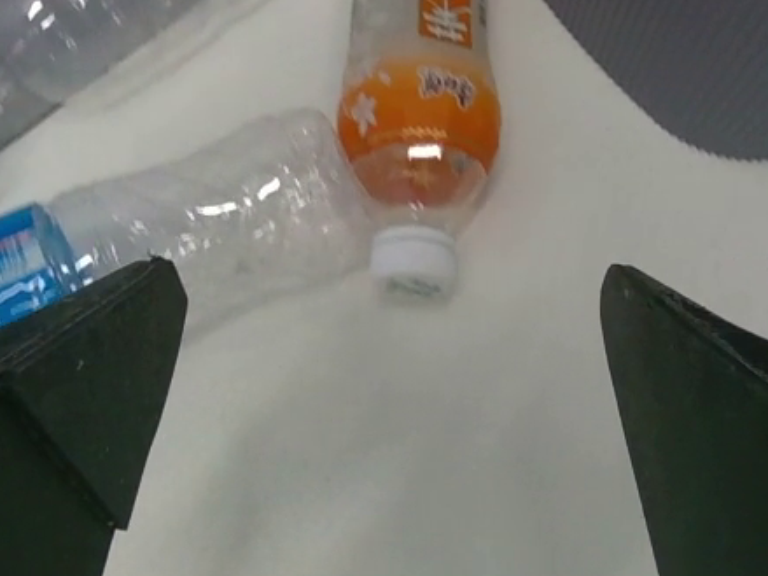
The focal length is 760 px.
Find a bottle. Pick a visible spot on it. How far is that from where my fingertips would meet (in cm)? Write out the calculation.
Where the fingertips would meet: pixel (388, 275), depth: about 14.9 cm
Bottle: pixel (420, 104), depth: about 27.1 cm
Forward = object depth - fingertip depth = 27.1 - 14.9 = 12.2 cm
Right of the fingertips: about 0.8 cm
Down from the fingertips: about -4.7 cm
Straight-line distance = sqrt(forward^2 + right^2 + down^2) = sqrt(12.2^2 + 0.8^2 + (-4.7)^2) = 13.1 cm
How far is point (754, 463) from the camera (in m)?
0.08
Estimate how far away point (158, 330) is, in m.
0.14
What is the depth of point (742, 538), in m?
0.09
